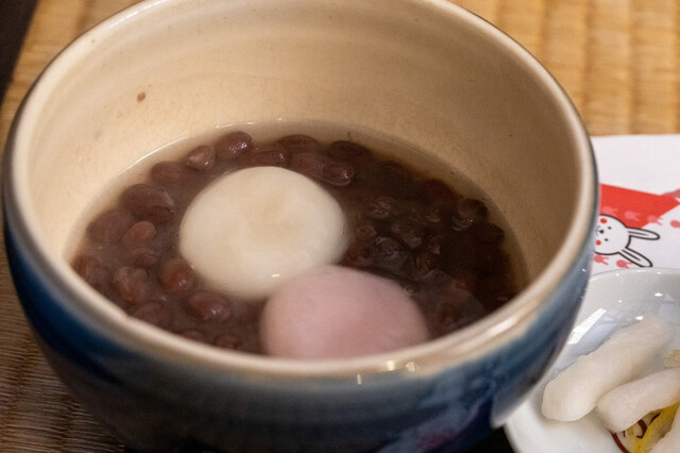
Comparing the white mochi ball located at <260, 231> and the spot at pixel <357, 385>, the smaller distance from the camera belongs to the spot at pixel <357, 385>.
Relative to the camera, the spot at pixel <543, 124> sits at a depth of 212 millimetres.
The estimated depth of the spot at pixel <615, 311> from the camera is 256 millimetres.
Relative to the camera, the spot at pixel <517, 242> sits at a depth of 224 millimetres.
